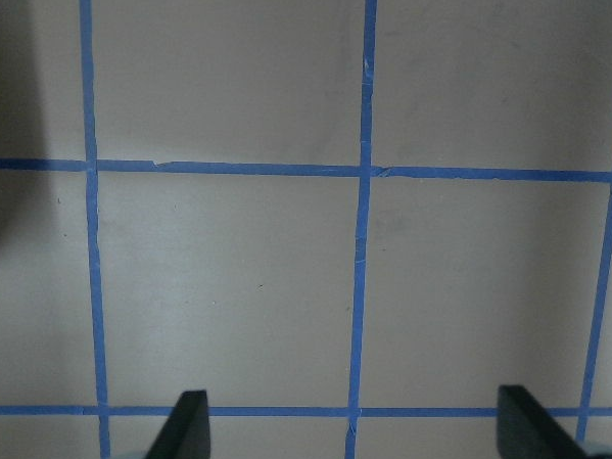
Q1. From where this photo was taken, how far away is the spot at (517,7)? Roughly is fine. Write numbers in words.
A1. Seventeen inches

Q2. Q: distance between the spot at (469,149) and the spot at (201,256)? Roughly is fine. Write numbers in words.
A2. Eleven inches

Q3. I'd like the distance from the camera to the spot at (469,149). Roughly is fine. Write numbers in words.
A3. Seventeen inches

Q4. Estimate the extra distance from the camera to the spot at (36,427) compared with the spot at (578,456). Roughly is fine. Write numbers in words.
A4. Fourteen inches

Q5. What is the distance between the camera and the spot at (380,36)? Roughly is fine. Write numbers in words.
A5. Seventeen inches

Q6. Where along the depth axis is the spot at (201,256), counting from the camera? Roughly is fine. Write numbers in words.
A6. Eighteen inches

